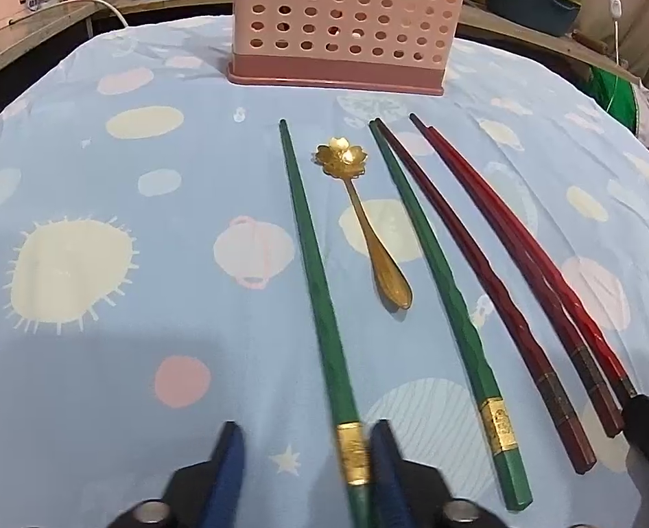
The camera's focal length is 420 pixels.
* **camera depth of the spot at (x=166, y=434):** 0.117 m
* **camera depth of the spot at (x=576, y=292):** 0.184 m
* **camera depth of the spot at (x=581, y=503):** 0.110 m
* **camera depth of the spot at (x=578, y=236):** 0.218 m
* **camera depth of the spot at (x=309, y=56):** 0.302 m
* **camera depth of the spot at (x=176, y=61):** 0.343 m
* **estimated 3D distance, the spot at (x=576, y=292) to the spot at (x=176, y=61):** 0.365 m
